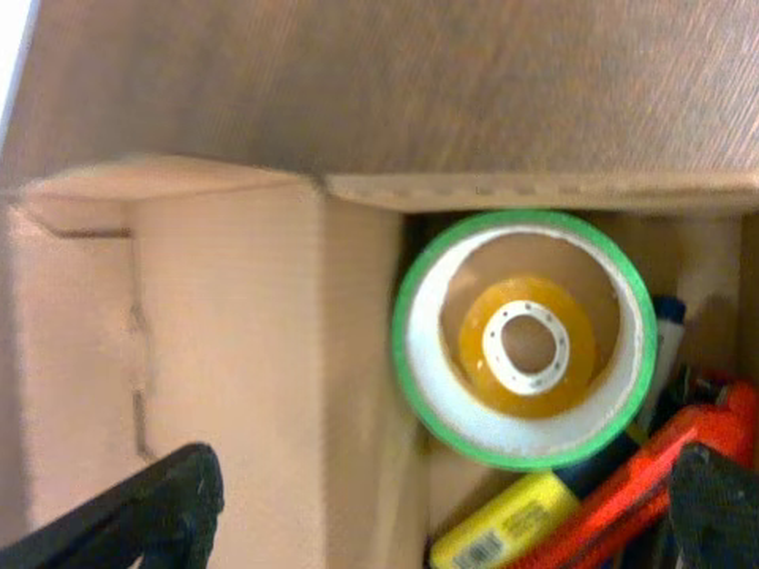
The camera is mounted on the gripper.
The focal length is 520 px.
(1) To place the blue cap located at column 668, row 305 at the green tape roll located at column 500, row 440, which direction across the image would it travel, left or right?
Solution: Left.
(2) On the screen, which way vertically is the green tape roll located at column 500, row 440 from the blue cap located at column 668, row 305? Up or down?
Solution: Down.
